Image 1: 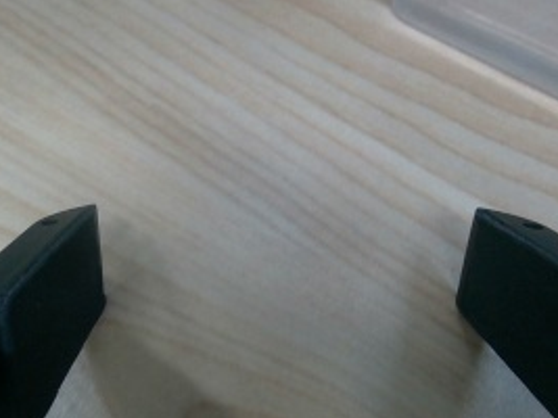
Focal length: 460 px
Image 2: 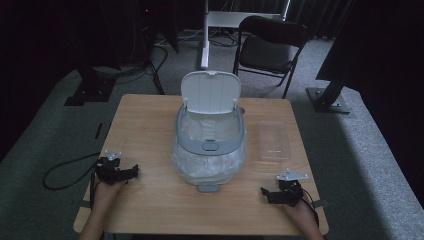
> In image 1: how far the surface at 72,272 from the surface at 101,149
7 centimetres.
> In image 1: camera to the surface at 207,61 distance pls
16 centimetres.
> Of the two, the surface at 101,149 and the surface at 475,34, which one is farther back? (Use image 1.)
The surface at 475,34.
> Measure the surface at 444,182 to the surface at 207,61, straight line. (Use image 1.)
9 centimetres.
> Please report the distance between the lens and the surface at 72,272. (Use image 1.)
8 centimetres.
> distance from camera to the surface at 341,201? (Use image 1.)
14 centimetres.
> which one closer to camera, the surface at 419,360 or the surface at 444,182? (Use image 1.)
The surface at 419,360.
